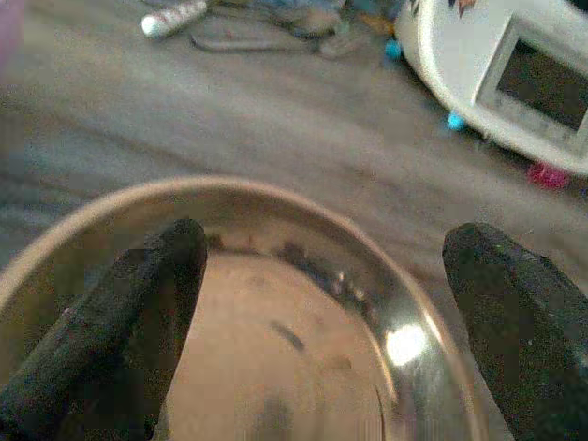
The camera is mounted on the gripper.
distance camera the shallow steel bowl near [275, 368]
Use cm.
14.4 centimeters
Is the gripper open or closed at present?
The gripper is open, with its two dark fingers held well apart.
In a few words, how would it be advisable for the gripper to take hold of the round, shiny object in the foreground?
Grasp it by the rim.
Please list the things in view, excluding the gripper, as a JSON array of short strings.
["round metal bowl", "white device with a dark rectangular panel", "white cylindrical object", "small blue objects", "small pinkish-red object", "blurred clutter in the background", "wood-grain surface"]
